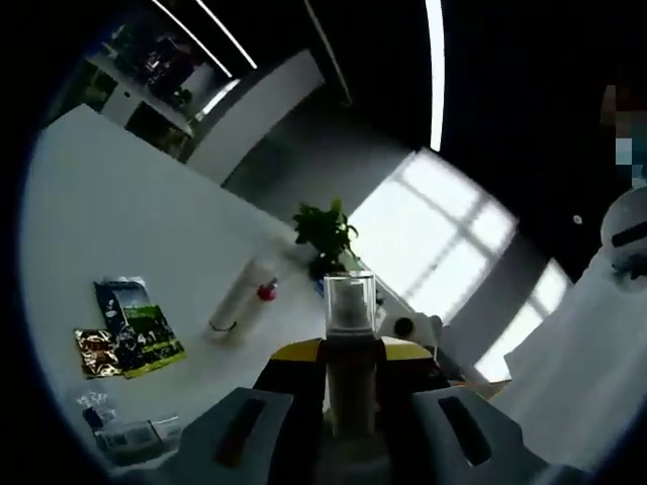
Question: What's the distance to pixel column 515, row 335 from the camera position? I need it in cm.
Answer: It's 175.3 cm away.

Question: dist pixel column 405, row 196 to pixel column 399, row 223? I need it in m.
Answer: ~0.355 m

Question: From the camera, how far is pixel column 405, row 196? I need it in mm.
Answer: Somewhere near 2456 mm.

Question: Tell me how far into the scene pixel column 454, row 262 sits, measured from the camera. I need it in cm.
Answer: Estimated at 218.4 cm.

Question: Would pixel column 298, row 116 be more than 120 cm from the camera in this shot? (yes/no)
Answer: yes

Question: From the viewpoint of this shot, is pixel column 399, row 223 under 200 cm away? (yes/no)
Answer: no

